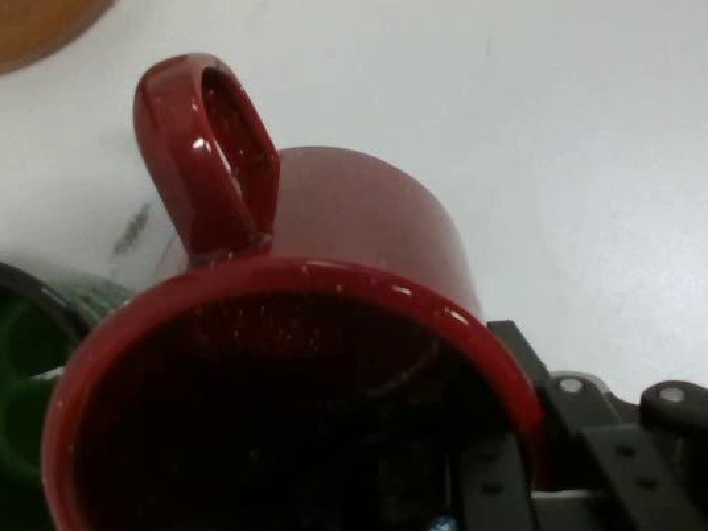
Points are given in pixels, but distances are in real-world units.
The straight-line distance between the spot at pixel (589, 248) and the spot at pixel (276, 275) is 186mm.
Between the spot at pixel (464, 107) and the spot at pixel (276, 275), the greater distance from the camera belongs to the spot at pixel (464, 107).
From the spot at pixel (122, 320) to the spot at pixel (486, 5) it is 207mm.
